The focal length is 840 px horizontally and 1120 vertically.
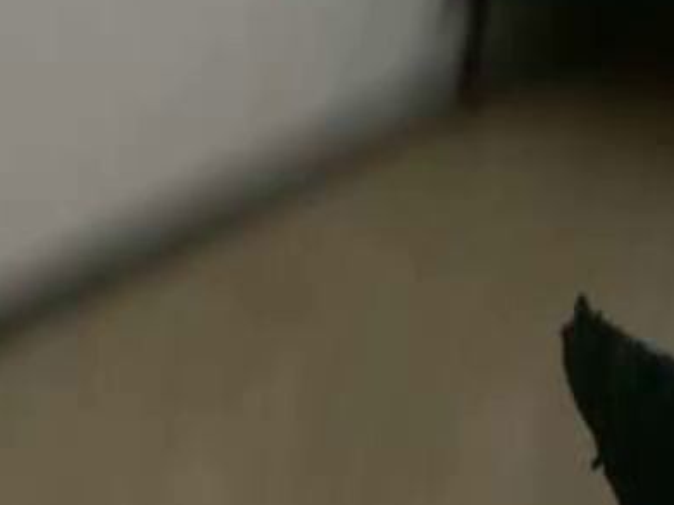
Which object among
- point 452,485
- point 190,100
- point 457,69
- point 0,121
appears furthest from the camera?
point 457,69

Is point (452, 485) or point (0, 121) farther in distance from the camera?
point (0, 121)

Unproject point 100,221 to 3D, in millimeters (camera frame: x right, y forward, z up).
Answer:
(-363, 1260, 39)

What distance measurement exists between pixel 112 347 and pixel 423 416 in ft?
1.39

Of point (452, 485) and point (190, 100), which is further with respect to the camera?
point (190, 100)

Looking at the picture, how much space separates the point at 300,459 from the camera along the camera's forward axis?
94.1 cm

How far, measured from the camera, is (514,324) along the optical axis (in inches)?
46.18

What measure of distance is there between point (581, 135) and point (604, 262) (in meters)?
0.43

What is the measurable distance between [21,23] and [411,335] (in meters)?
0.61

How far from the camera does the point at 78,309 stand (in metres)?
1.22

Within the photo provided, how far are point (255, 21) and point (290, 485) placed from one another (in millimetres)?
690

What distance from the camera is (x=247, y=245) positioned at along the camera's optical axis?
1382 millimetres

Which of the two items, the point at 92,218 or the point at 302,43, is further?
the point at 302,43

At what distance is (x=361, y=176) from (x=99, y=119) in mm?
551

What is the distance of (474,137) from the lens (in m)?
1.75

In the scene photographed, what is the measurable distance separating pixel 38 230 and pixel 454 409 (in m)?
0.61

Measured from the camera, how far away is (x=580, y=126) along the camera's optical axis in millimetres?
1732

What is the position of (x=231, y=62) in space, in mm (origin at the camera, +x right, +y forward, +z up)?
(-175, 1385, 232)

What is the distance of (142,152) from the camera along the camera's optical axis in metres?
1.29

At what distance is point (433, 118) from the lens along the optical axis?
180.0 centimetres

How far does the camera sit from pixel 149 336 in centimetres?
115.4

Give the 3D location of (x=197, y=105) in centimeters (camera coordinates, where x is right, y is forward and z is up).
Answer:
(-22.7, 135.3, 17.7)

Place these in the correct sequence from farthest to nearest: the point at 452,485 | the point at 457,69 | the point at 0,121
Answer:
1. the point at 457,69
2. the point at 0,121
3. the point at 452,485
